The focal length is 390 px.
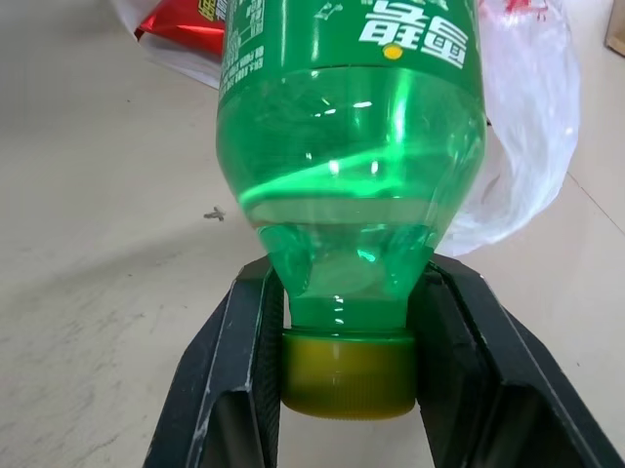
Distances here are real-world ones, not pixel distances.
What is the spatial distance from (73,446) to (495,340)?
0.421 feet

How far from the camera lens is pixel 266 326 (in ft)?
0.233

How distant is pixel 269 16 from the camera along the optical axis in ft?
0.222

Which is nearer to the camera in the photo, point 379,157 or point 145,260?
point 379,157

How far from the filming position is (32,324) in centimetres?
13.2

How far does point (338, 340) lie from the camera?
6.9cm

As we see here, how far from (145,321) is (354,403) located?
10.0 centimetres

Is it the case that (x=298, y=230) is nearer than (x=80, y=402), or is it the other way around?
(x=298, y=230)

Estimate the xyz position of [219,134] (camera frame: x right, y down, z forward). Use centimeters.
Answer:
(-1.8, -2.0, 7.7)

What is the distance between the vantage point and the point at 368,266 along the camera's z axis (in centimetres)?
6.8

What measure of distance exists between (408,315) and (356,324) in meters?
0.015

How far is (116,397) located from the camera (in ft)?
0.420

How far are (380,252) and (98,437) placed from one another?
4.52 inches

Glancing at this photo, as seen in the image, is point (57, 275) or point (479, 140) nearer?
point (479, 140)

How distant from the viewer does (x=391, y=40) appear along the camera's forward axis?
0.063 m

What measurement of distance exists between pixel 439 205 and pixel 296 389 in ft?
0.141

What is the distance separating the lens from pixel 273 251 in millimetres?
74

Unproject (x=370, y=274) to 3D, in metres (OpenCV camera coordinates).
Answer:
(0.011, 0.007, 0.069)

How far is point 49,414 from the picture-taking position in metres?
0.121

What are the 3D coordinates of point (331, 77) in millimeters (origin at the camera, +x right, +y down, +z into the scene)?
(4, -26, 63)

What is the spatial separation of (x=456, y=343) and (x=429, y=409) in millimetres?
18
